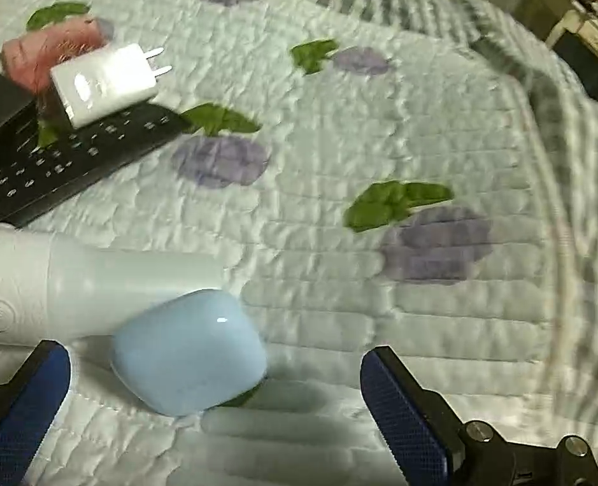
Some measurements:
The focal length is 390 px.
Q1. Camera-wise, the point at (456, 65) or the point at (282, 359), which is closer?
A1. The point at (282, 359).

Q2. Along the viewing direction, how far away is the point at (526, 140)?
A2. About 17.4 cm.

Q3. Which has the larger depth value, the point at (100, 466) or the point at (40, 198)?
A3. The point at (40, 198).

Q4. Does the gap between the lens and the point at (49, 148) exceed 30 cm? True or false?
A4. False.

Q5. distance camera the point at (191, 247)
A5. About 17.1 cm.

